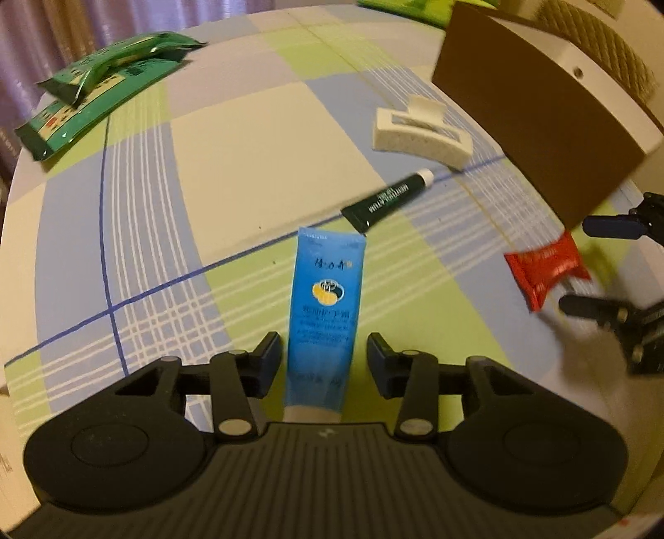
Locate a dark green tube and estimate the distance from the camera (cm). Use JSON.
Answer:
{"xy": [388, 199], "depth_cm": 21.9}

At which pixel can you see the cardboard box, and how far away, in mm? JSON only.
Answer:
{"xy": [539, 111], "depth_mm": 209}

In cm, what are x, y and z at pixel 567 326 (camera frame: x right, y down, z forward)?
(19.1, 4.9, 18.7)

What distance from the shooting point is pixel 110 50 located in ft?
0.84

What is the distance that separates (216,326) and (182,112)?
0.714 ft

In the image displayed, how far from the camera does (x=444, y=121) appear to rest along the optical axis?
28.1 centimetres

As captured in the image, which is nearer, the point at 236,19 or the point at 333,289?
the point at 333,289

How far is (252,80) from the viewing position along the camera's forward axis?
0.29 metres

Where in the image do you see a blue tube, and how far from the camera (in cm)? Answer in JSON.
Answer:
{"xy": [326, 307], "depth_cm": 13.2}

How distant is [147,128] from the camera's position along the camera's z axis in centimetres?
24.3

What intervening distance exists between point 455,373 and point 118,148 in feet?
1.02

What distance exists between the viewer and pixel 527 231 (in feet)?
0.74

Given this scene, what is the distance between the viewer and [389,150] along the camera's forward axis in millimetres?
247

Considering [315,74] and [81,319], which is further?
[315,74]

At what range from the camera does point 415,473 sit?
46mm

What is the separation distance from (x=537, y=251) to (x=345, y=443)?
21.9cm

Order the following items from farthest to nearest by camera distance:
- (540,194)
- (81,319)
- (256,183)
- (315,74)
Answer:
1. (315,74)
2. (540,194)
3. (256,183)
4. (81,319)

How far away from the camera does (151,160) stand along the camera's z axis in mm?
225

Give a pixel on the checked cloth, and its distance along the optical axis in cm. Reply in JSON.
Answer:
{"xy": [248, 145], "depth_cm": 23.9}

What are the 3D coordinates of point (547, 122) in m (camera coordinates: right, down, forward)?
(0.202, -0.131, 0.207)

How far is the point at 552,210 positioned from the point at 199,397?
0.33 m
